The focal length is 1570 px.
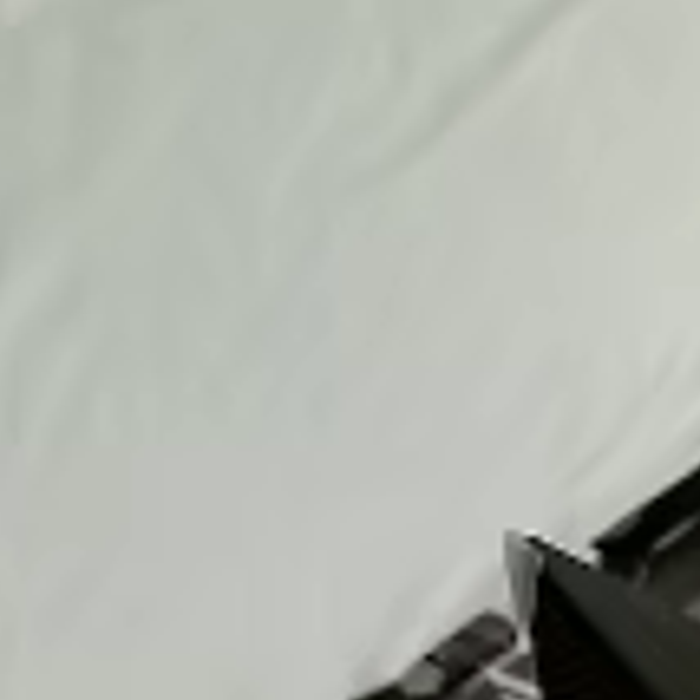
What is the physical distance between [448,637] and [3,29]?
11.60 inches

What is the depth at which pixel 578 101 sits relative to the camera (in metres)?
0.368

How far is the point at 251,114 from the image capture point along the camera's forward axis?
0.280m

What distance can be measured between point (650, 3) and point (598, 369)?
0.393 ft

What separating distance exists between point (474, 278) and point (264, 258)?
82mm

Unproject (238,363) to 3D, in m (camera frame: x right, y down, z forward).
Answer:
(-0.022, 0.003, 0.315)

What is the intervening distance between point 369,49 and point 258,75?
2.9 cm

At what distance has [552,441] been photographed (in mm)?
455

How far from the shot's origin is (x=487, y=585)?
18.72 inches

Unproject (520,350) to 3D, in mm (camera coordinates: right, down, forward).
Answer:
(43, 0, 410)

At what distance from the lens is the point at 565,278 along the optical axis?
41.0 centimetres

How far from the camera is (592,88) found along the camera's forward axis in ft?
1.210

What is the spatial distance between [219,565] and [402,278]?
2.98 inches

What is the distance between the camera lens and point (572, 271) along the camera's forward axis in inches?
16.17

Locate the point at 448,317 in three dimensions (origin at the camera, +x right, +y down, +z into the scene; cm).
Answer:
(2.3, -0.8, 37.3)

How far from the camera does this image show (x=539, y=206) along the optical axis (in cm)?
38.0

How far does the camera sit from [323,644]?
414 millimetres
